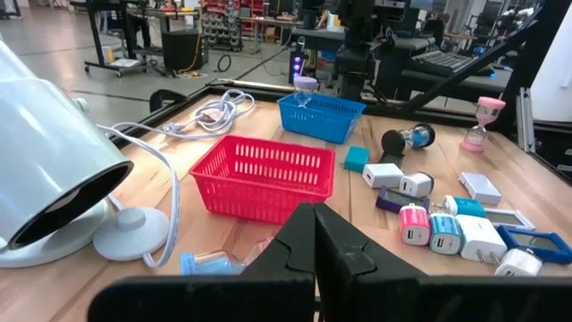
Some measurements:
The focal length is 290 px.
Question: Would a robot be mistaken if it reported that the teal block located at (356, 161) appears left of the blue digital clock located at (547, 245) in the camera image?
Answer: no

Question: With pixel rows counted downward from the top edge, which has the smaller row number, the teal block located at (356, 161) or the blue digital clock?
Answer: the teal block

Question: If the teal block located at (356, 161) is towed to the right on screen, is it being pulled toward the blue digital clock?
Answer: yes

